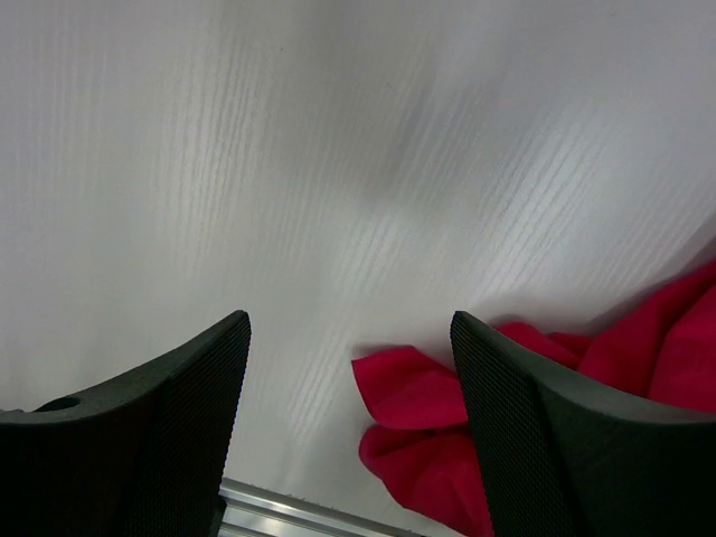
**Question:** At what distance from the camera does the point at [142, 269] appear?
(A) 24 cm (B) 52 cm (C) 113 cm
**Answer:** (A)

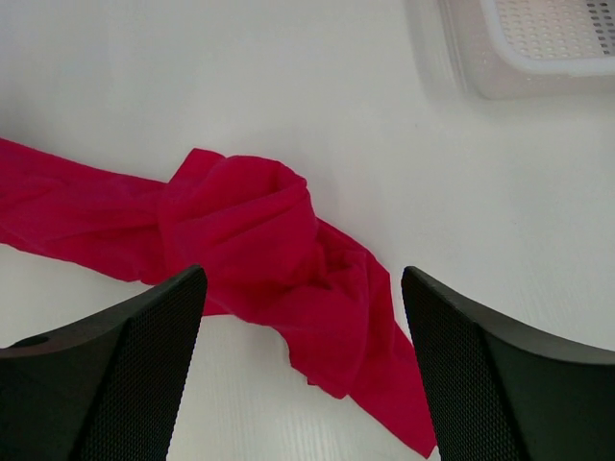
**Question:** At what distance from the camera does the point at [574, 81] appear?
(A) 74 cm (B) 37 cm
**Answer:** (B)

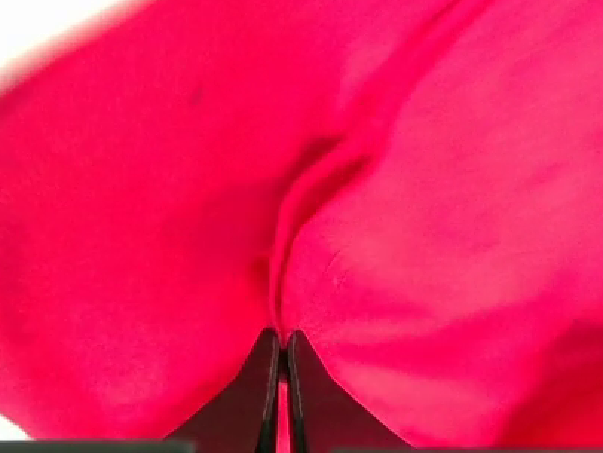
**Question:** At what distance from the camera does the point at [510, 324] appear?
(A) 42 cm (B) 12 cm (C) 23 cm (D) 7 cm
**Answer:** (C)

